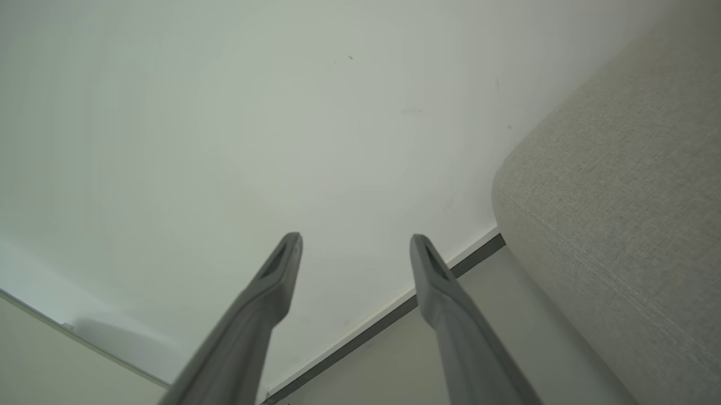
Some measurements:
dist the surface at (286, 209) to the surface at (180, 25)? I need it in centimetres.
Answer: Around 41.9 cm, point to point.
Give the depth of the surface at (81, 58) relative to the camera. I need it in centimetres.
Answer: It's 53.5 cm away.
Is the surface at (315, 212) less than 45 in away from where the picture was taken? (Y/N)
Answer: Y
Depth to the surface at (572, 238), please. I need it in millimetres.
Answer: I'd estimate 252 mm.
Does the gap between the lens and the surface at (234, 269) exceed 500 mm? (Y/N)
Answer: Y
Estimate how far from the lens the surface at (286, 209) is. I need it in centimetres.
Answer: It's roughly 69.3 cm from the lens.
